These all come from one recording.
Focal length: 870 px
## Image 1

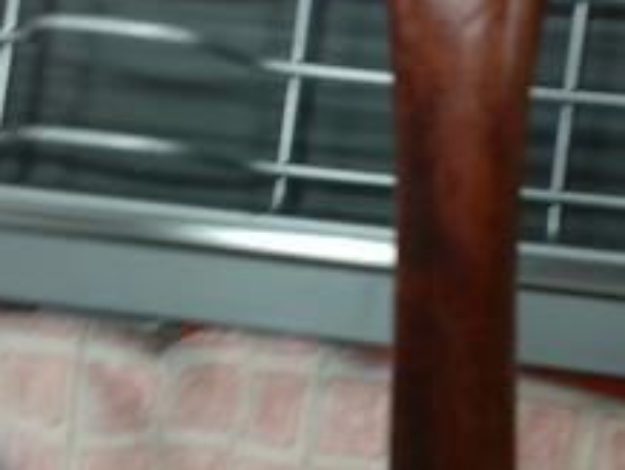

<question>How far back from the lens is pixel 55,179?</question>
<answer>about 30.0 centimetres</answer>
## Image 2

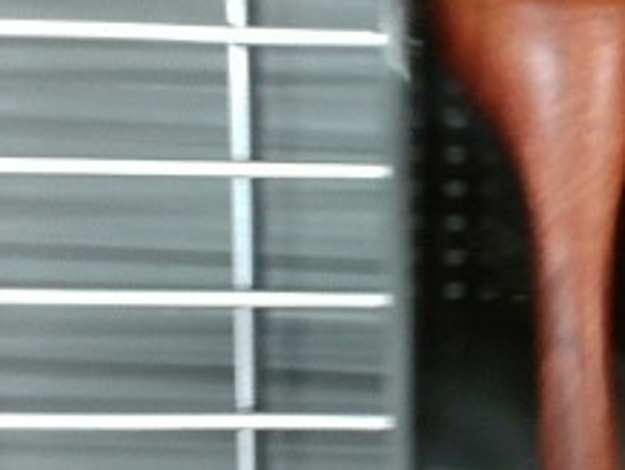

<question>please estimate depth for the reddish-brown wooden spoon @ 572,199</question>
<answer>about 11.0 centimetres</answer>
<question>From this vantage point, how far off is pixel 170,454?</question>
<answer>about 23.3 centimetres</answer>
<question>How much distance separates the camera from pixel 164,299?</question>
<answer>about 21.0 centimetres</answer>
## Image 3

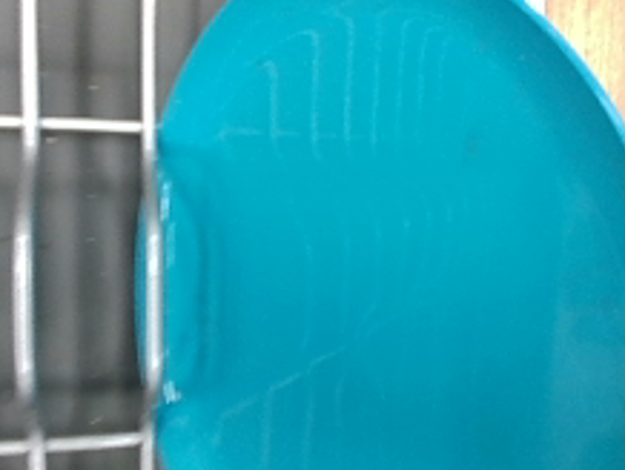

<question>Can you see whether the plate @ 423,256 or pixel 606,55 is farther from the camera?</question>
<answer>pixel 606,55</answer>
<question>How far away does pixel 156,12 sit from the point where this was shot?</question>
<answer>about 26.2 centimetres</answer>
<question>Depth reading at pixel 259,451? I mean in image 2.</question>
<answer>about 23.0 centimetres</answer>
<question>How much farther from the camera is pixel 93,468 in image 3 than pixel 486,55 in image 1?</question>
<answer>19.9 centimetres</answer>
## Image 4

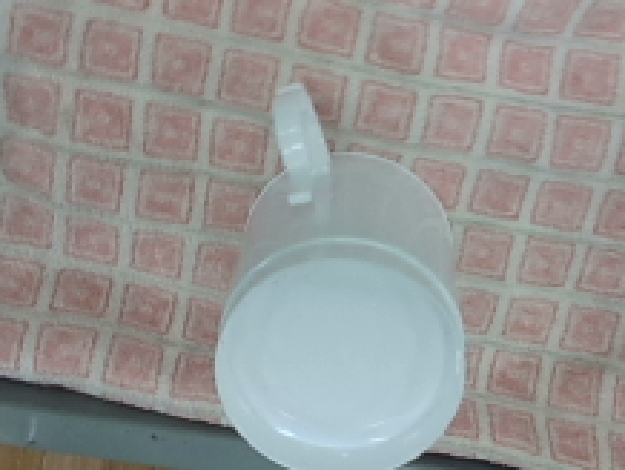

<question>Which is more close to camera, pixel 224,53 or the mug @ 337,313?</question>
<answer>the mug @ 337,313</answer>
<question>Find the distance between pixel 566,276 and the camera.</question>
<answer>about 30.6 centimetres</answer>
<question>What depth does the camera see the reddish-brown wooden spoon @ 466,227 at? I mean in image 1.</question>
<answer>about 7.8 centimetres</answer>
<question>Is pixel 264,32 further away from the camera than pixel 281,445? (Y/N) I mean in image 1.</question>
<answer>Y</answer>
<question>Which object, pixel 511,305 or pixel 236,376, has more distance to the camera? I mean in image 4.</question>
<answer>pixel 511,305</answer>
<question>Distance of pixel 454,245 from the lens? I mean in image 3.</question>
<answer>about 17.6 centimetres</answer>
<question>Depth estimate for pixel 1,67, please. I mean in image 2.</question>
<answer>about 21.9 centimetres</answer>
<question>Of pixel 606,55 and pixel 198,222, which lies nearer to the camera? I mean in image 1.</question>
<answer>pixel 198,222</answer>
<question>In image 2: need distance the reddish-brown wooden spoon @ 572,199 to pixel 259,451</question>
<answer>about 14.2 centimetres</answer>
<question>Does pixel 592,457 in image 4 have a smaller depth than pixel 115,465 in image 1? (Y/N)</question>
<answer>N</answer>
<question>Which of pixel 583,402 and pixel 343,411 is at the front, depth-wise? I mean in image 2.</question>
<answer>pixel 583,402</answer>
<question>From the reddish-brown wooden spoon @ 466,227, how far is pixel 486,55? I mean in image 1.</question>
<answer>about 1.5 centimetres</answer>
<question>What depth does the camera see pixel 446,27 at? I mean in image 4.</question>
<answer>about 27.7 centimetres</answer>
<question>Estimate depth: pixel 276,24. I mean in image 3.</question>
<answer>about 20.5 centimetres</answer>
